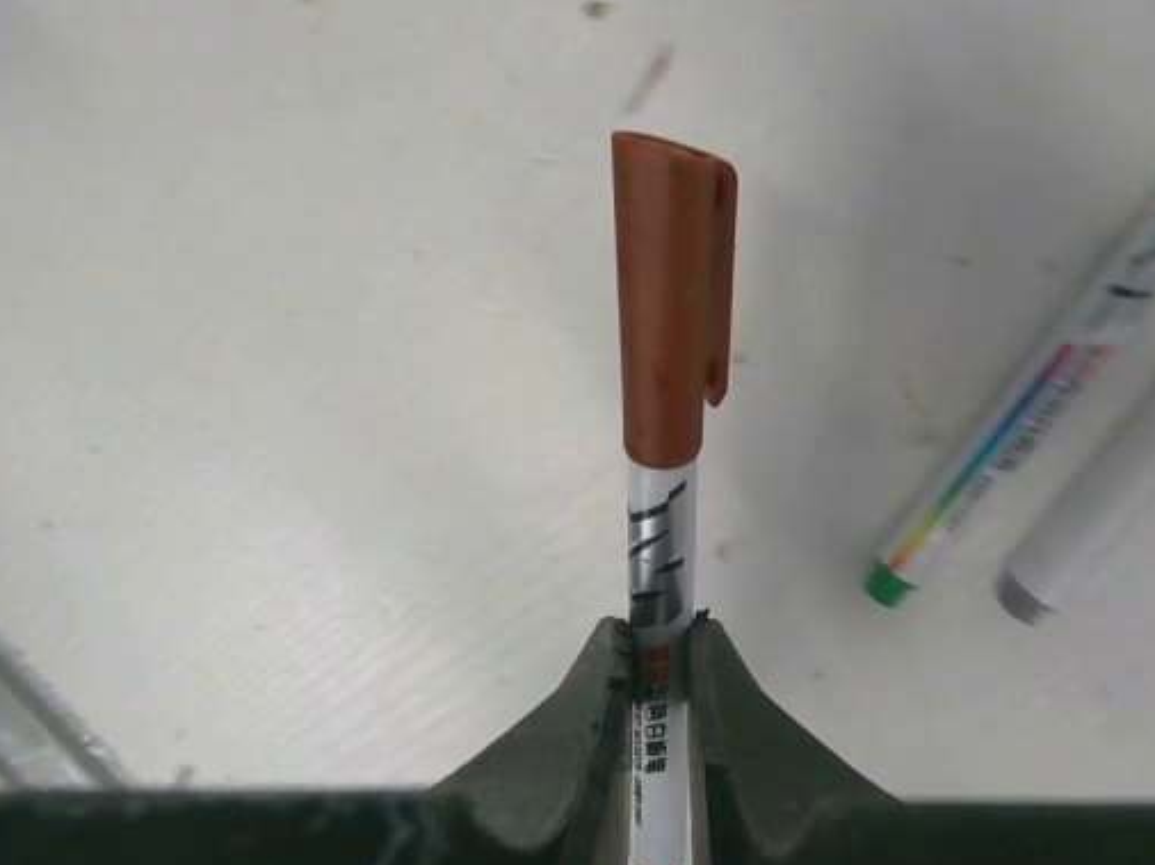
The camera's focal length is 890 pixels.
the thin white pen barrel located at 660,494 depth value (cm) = 12
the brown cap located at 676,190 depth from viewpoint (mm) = 100
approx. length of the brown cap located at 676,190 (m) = 0.04
